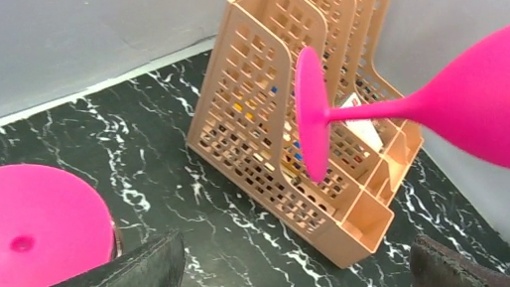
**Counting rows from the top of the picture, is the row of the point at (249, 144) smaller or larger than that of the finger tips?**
Smaller

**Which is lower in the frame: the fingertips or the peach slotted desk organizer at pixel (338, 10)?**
The fingertips

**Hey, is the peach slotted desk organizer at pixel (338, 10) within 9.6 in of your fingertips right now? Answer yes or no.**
No

